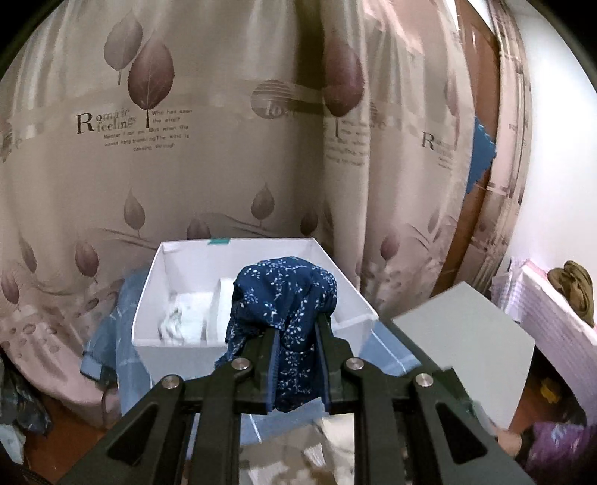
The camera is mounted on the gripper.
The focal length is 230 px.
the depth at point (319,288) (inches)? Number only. 4.3
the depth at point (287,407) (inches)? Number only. 3.9
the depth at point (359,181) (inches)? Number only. 14.5
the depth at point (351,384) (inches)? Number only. 2.7
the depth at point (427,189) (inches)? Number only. 19.9
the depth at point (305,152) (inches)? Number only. 17.4
